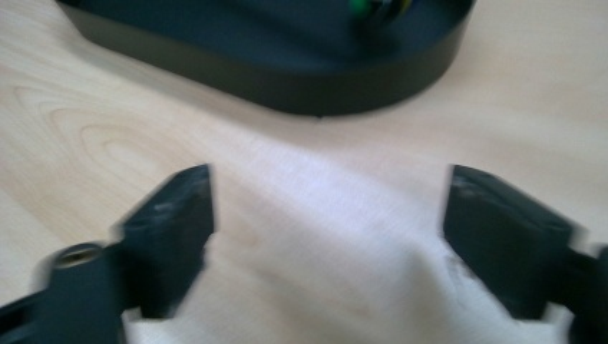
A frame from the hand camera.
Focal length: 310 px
Find the distance between the point at 472,165 and the camera.

15.0 centimeters

Tell me whether the point at 426,88 is closer to the camera than the point at 343,255. Return a boolean.

false

What distance is the point at 352,146 from the camera at?

15.8 centimeters

Of the point at 577,92 and the point at 281,306, which lies nearer to the camera?

the point at 281,306

Say the depth of the point at 158,265.

6.5 centimeters

Find the real distance, not the image one, between the point at 426,88 and the point at 281,306.

14.4 centimeters

